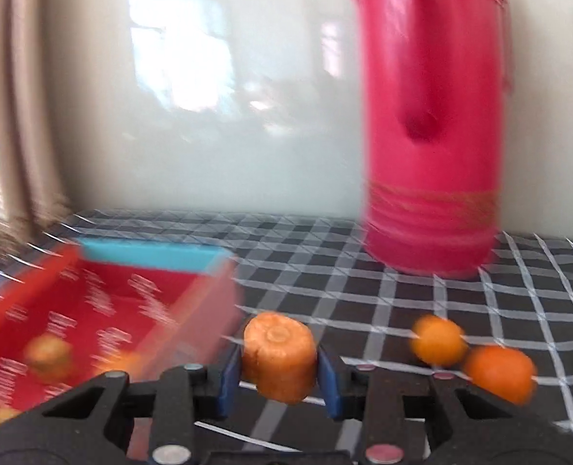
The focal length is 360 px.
The orange carrot chunk at (280, 359) to the tall red thermos jug at (431, 132), how far? Report lengths in mm. about 232 mm
The red box at (104, 306) from the point at (188, 132), distance? Report lengths in mm. about 311 mm
Guess how far the point at (414, 157) is from the lens. Report lengths in mm. about 288 mm
Say the depth of the tall red thermos jug at (431, 132). Report lengths in mm. about 268 mm
The red box at (104, 306) is it farther from camera than the point at (300, 101)? (Y/N) N
In three-dimensional space, how far apart are the point at (564, 420) and the point at (356, 249)? Report lengths in mm. about 263 mm
